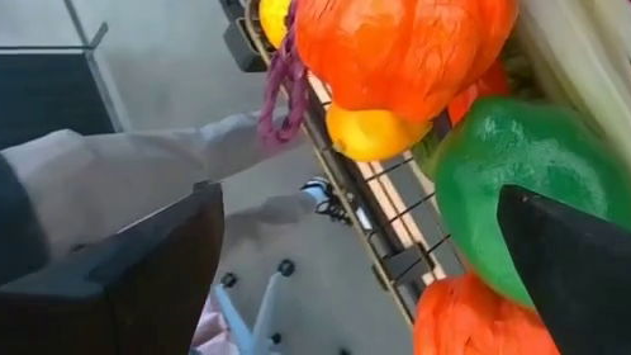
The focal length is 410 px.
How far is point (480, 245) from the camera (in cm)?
12.7
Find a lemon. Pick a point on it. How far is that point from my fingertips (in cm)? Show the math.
Where the fingertips would meet: at (369, 200), depth ≈ 10.9 cm
Lemon: at (369, 133), depth ≈ 21.9 cm
Ahead = object depth - fingertip depth = 21.9 - 10.9 = 11.0 cm
Right of the fingertips ≈ 1.1 cm
Down from the fingertips ≈ -1.7 cm
Total distance = √(ahead² + right² + down²) = √(11.0² + 1.1² + (-1.7)²) = 11.2 cm
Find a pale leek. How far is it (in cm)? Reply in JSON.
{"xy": [586, 25], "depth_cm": 12.7}
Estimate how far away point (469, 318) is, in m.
0.156
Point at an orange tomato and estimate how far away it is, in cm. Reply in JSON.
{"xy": [402, 6], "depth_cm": 11.7}
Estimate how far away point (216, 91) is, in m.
1.725
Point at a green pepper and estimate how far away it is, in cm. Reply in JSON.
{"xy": [503, 152], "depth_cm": 12.2}
